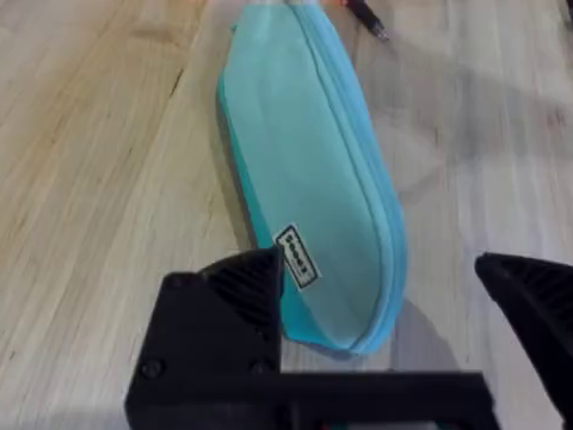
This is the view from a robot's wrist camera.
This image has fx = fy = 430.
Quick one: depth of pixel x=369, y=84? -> About 36.7 centimeters.
